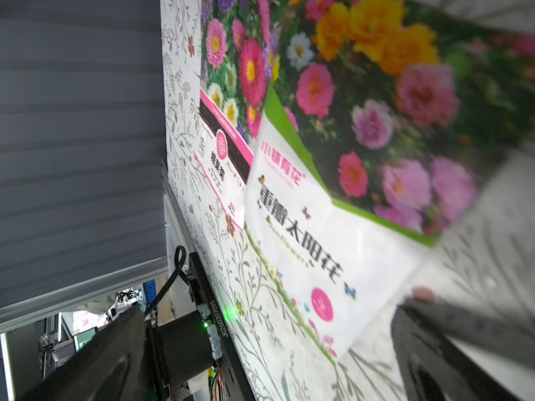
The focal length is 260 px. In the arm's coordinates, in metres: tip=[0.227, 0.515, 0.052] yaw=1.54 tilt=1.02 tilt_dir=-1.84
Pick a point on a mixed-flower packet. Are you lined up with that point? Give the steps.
Mixed-flower packet: pixel (410, 91)
Going straight down, the gripper lands at: (344, 286)
Offset right in the image ≈ 0.022 m
Offset up in the image ≈ 0.077 m
Image right, in the arm's axes = (cos(yaw), sin(yaw)) = (cos(1.54), sin(1.54)) = (0.031, 1.000)
Image up, in the arm's axes = (-sin(yaw), cos(yaw)) = (-1.000, 0.031)
Move = offset right * image right + offset up * image up = 0.022 * (0.031, 1.000) + 0.077 * (-1.000, 0.031) = (-0.076, 0.024) m
Target = tip + move = (0.227, 0.515) + (-0.076, 0.024) = (0.151, 0.539) m
Length of the move = sqrt((-0.076)^2 + 0.024^2) = 0.080 m
Lined up (within 0.02 m)? 0.080 >= 0.02, so no
